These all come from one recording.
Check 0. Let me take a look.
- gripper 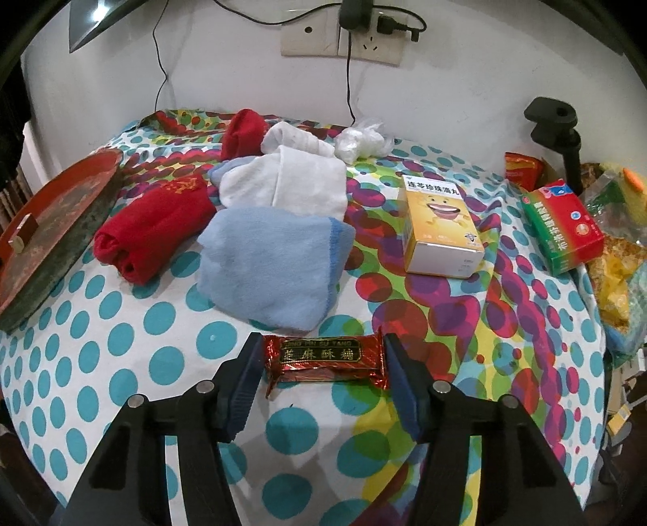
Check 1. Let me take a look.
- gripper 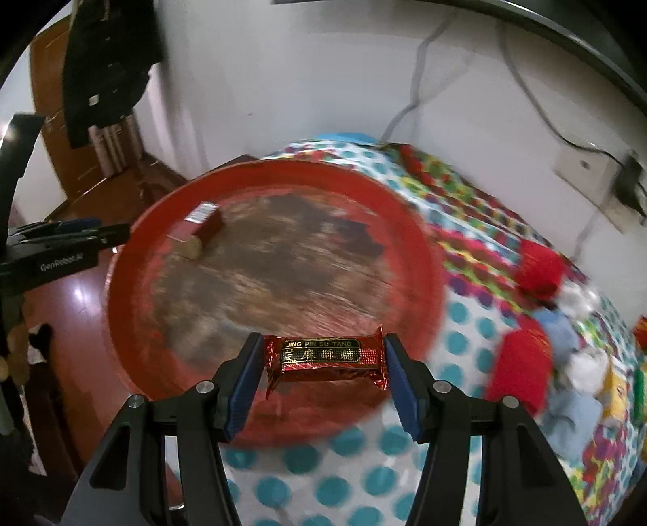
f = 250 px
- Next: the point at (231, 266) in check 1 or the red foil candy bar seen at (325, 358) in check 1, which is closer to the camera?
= red foil candy bar seen at (325, 358) in check 1
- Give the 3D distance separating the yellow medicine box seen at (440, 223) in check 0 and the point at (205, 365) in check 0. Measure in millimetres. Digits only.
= 168
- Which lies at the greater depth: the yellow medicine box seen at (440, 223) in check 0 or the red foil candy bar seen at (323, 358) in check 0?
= yellow medicine box
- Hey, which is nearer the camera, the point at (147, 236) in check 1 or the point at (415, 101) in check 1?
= point at (147, 236) in check 1
